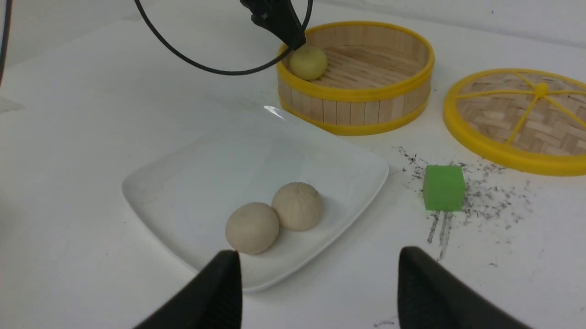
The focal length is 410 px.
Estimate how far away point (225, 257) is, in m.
0.109
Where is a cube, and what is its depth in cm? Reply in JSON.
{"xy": [444, 184], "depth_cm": 42.2}
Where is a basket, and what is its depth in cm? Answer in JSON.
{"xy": [367, 97], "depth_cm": 51.3}
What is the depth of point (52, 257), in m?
0.422
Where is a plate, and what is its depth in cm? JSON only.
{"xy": [269, 151], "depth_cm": 52.8}
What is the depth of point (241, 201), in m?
0.462
